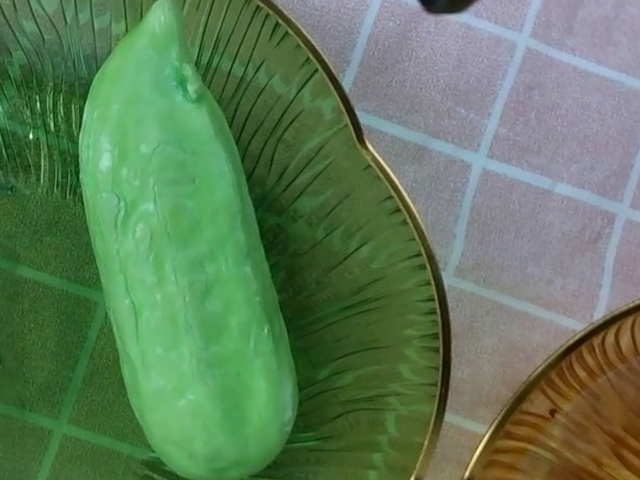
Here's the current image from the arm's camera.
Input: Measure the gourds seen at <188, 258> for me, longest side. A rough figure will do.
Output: 119 mm, roughly.
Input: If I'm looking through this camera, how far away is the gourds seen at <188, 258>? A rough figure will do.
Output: Around 248 mm.
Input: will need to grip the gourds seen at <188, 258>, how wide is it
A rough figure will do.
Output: Maybe 44 mm.
